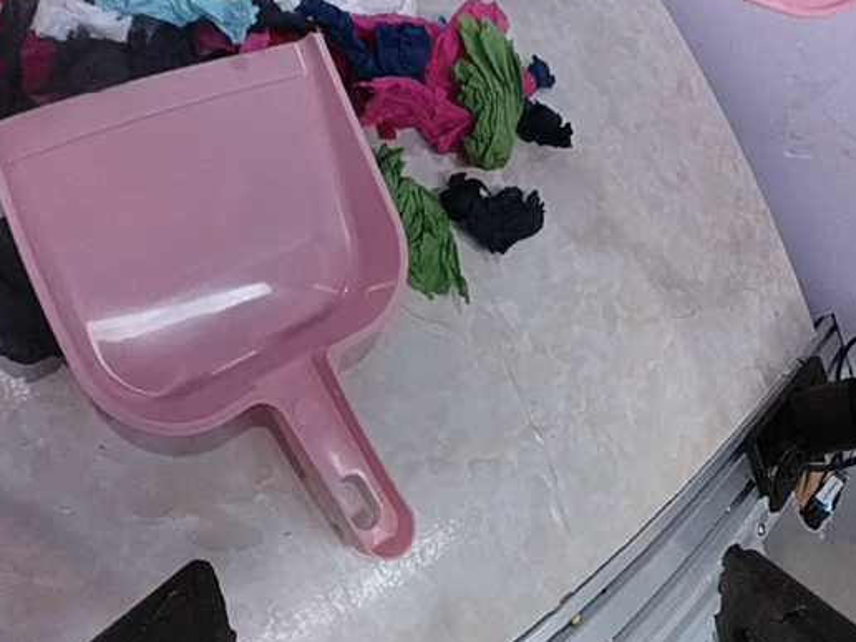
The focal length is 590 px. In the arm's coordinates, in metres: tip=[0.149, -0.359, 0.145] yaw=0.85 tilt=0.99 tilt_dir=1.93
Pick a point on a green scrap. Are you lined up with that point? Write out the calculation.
Green scrap: at (488, 77)
Spot straight below the gripper: (258, 553)
Error right in the picture: about 0.076 m
Error up in the picture: about 0.221 m
Picture right, in the arm's axes = (cos(yaw), sin(yaw)) = (cos(0.85), sin(0.85)) = (0.660, 0.751)
Picture up, in the arm's axes = (-sin(yaw), cos(yaw)) = (-0.751, 0.660)
Move = error right * picture right + error up * picture up = 0.076 * (0.660, 0.751) + 0.221 * (-0.751, 0.660) = (-0.116, 0.203) m
New position = tip + move = (0.149, -0.359) + (-0.116, 0.203) = (0.033, -0.156) m
Distance to move = sqrt((-0.116)^2 + 0.203^2) = 0.234 m
Lined up (within 0.02 m)? 0.234 >= 0.02, so no
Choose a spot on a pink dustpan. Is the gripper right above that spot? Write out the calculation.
Pink dustpan: at (208, 229)
Spot straight below the gripper: (258, 553)
Error right in the picture: about -0.035 m
Error up in the picture: about 0.117 m
Picture right, in the arm's axes = (cos(yaw), sin(yaw)) = (cos(0.85), sin(0.85)) = (0.660, 0.751)
Picture up, in the arm's axes = (-sin(yaw), cos(yaw)) = (-0.751, 0.660)
Move = error right * picture right + error up * picture up = -0.035 * (0.660, 0.751) + 0.117 * (-0.751, 0.660) = (-0.111, 0.051) m
New position = tip + move = (0.149, -0.359) + (-0.111, 0.051) = (0.038, -0.308) m
Distance to move = sqrt((-0.111)^2 + 0.051^2) = 0.122 m
Lined up (within 0.02 m)? 0.122 >= 0.02, so no
